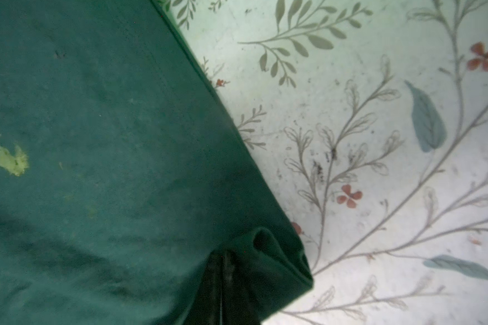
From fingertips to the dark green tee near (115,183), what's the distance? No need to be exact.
~3 in.
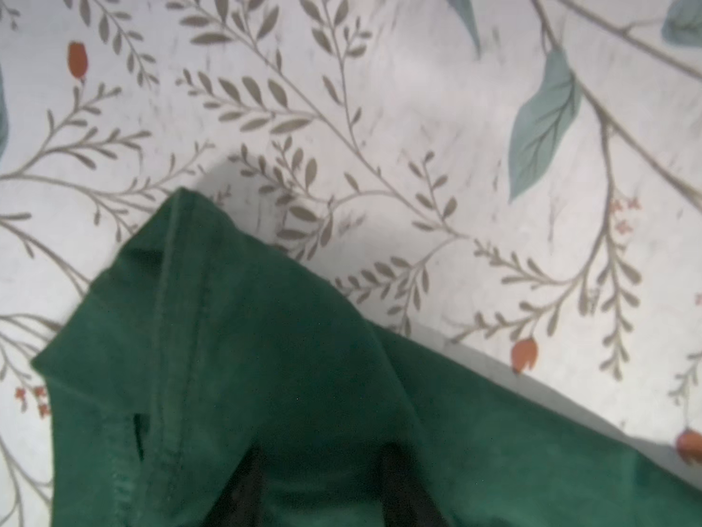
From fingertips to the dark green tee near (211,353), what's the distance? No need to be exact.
~2 in.
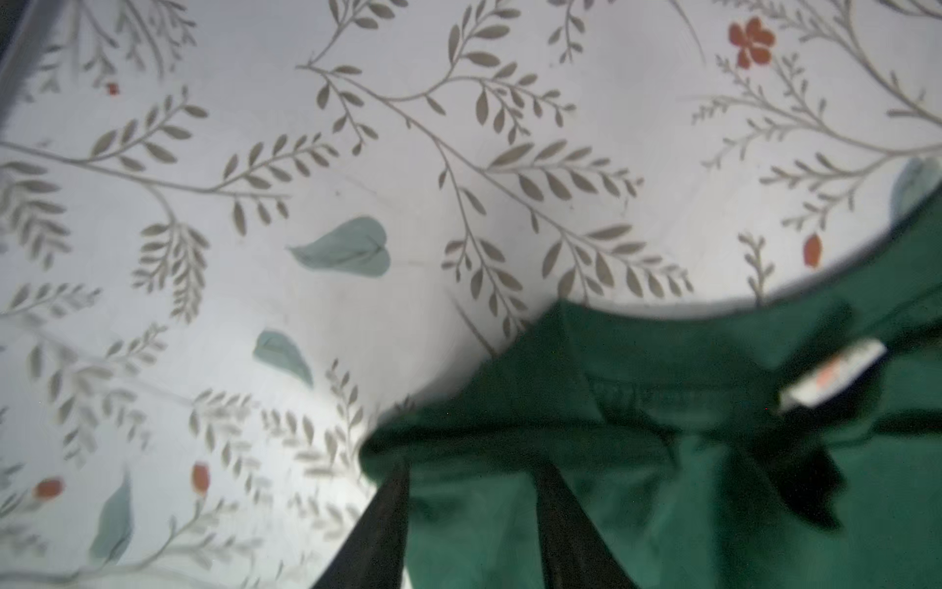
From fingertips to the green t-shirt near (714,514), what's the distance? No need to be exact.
~3 in.
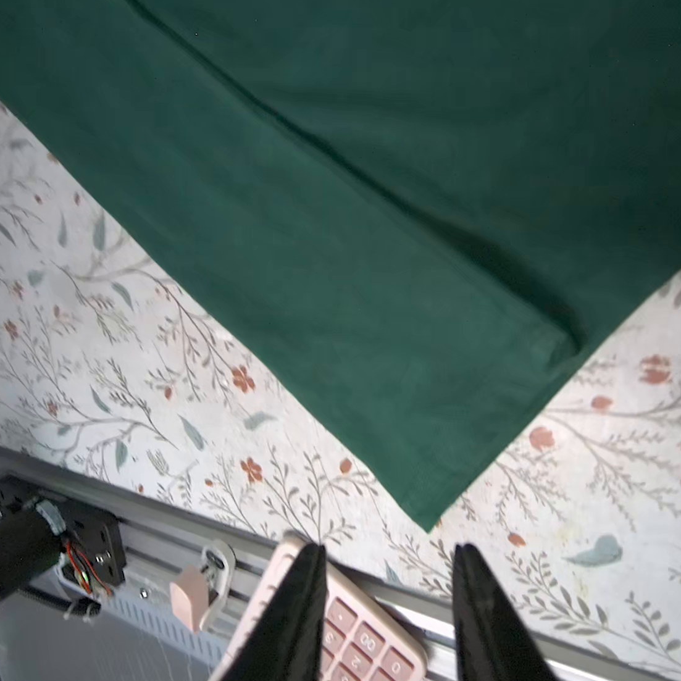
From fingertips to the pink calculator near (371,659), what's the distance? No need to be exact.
~9 in.
